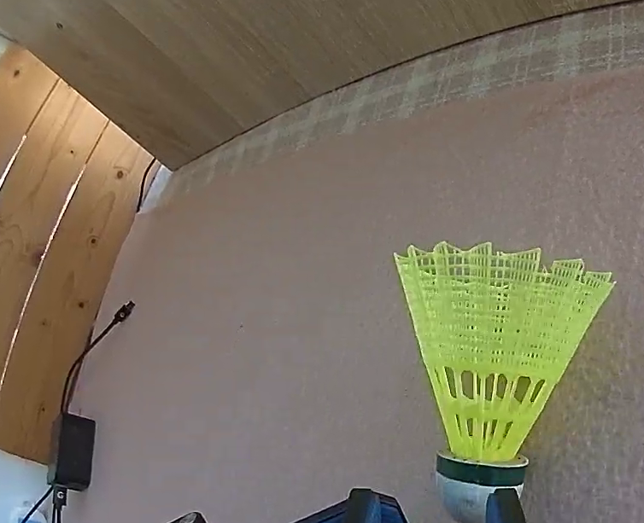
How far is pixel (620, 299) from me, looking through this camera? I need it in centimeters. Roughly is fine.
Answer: 14 cm
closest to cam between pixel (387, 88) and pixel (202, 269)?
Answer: Pixel (387, 88)
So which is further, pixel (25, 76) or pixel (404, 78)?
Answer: Pixel (25, 76)
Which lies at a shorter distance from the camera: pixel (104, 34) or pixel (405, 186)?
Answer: Pixel (405, 186)
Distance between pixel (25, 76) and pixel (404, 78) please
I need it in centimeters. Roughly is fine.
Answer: 52 cm
